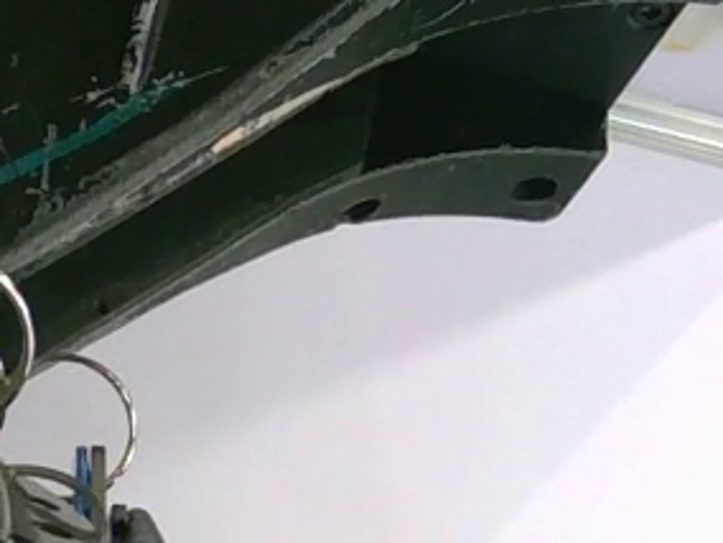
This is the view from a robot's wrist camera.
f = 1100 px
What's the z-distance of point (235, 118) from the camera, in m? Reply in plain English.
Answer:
From the viewpoint of this photo, point (235, 118) is 0.14 m away.
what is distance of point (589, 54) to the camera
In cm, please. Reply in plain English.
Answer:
In camera coordinates, point (589, 54) has a depth of 19 cm.
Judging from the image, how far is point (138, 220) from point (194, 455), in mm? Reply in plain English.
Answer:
As the crow flies, point (138, 220) to point (194, 455) is 751 mm.
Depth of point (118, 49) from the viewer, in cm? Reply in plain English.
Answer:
Point (118, 49) appears at a camera distance of 14 cm.
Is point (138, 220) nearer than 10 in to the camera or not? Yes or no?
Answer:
Yes
